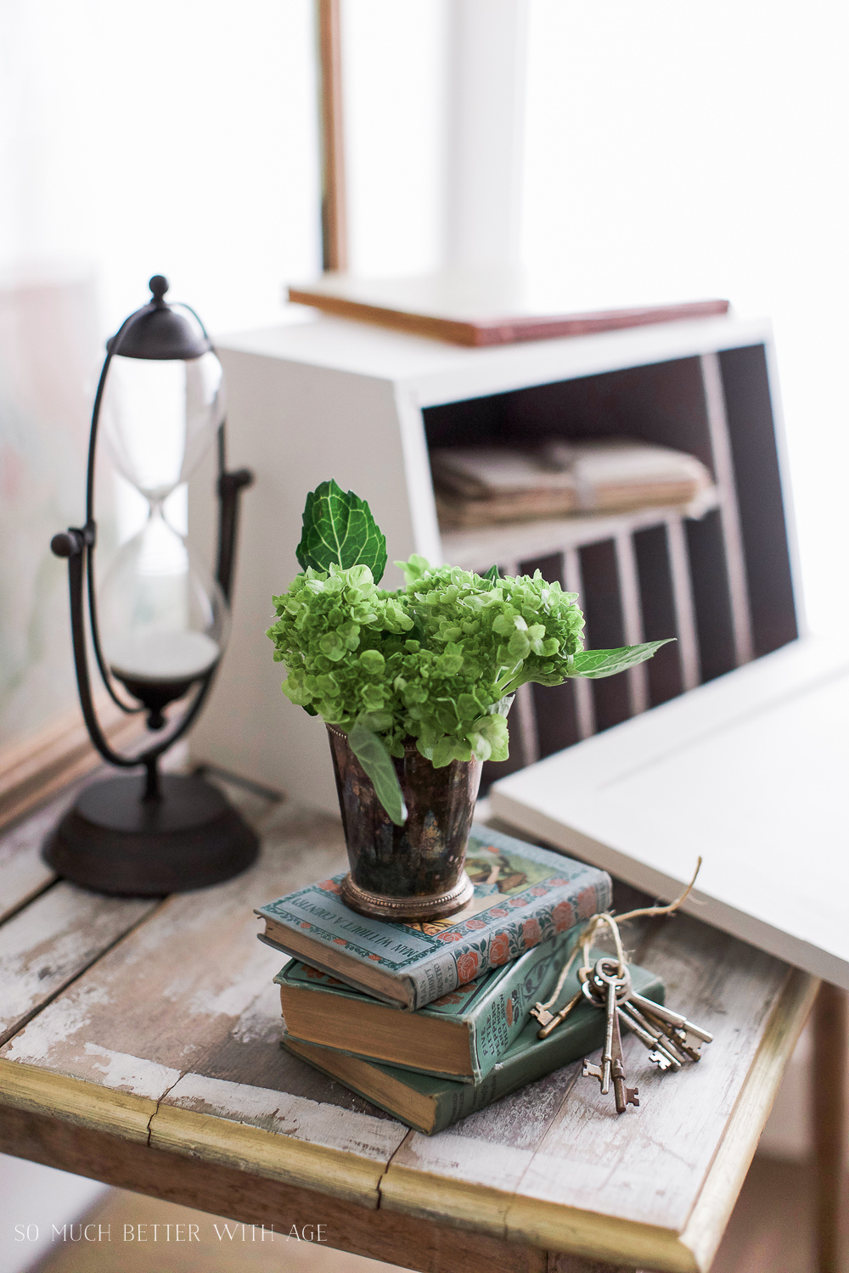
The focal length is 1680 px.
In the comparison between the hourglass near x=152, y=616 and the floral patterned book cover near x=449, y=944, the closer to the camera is the floral patterned book cover.
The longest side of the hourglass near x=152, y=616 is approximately 36.0 centimetres.
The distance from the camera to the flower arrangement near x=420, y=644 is 76.0 centimetres.
